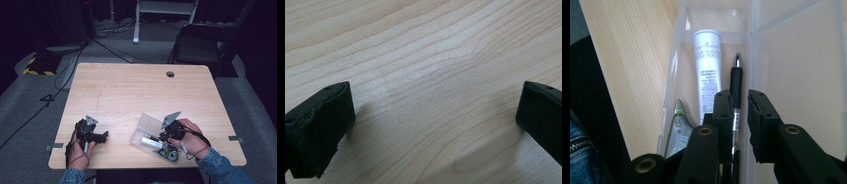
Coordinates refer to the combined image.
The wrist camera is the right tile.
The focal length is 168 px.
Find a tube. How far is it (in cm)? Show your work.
Location: (707, 72)
Opposite edges: (697, 76), (720, 74)
Apparent size = sqrt((720 - 697)^2 + (76 - 74)^2) = 23 px
Real size ≈ 1.9 cm
Distance from the camera = focal length * real size / apparent size = 168 * 1.9 / 23 = 13.9 cm
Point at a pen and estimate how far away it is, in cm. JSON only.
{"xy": [736, 82], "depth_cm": 14.9}
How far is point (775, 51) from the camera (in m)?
0.169
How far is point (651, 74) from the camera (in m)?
0.163
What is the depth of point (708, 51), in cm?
14.0
